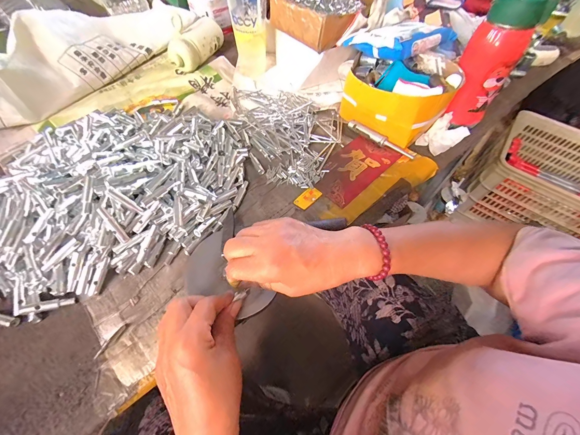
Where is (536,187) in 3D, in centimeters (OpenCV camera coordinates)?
(81.6, -10.0, 83.6)

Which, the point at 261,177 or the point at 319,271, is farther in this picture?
the point at 261,177

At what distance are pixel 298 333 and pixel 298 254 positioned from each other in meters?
0.66

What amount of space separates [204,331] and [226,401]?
0.207 feet

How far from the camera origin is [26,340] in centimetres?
30.5

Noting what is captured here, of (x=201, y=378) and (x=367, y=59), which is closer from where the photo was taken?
(x=201, y=378)

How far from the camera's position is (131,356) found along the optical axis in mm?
288

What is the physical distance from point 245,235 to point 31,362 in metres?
0.29

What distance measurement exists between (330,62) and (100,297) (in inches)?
22.86

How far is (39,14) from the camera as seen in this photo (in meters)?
0.51

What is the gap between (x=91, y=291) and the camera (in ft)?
1.06

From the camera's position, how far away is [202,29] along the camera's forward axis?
574 millimetres

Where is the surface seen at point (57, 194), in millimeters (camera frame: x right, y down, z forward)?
(-324, -32, 351)

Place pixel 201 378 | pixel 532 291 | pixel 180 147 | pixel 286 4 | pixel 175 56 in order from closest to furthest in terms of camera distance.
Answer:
pixel 201 378 → pixel 532 291 → pixel 180 147 → pixel 286 4 → pixel 175 56

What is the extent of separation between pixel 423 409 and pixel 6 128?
2.671 feet

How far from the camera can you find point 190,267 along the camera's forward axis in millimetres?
337

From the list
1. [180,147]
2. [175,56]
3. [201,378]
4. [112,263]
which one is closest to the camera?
[201,378]

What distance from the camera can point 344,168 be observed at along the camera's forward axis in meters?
0.43

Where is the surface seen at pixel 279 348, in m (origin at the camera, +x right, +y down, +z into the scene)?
(-0.033, 0.418, 0.801)

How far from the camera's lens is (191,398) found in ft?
0.71

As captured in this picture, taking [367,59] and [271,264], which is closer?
[271,264]

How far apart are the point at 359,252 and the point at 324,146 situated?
0.27m

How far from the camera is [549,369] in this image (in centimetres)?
21.0
